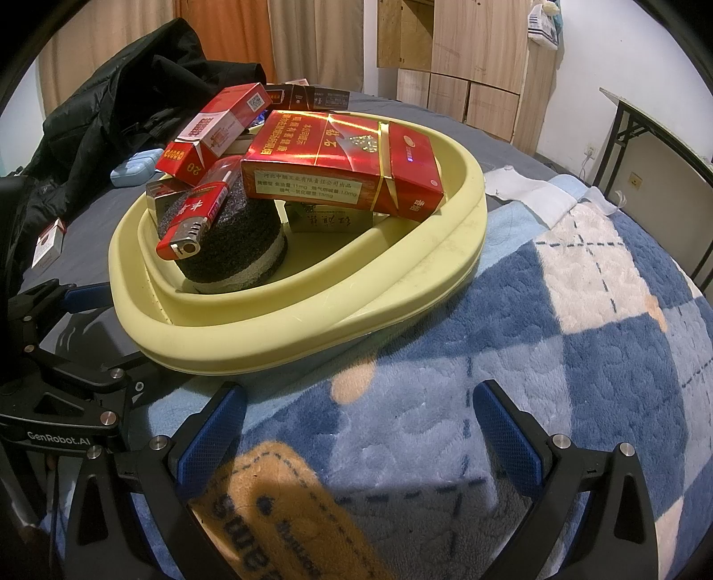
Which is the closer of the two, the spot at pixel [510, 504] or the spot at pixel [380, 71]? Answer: The spot at pixel [510, 504] sits closer.
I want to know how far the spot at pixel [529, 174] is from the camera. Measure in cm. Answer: About 19.3 cm.
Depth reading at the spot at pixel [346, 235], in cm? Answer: Roughly 14.2 cm from the viewpoint.
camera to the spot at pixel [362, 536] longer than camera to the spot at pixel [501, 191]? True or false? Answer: false
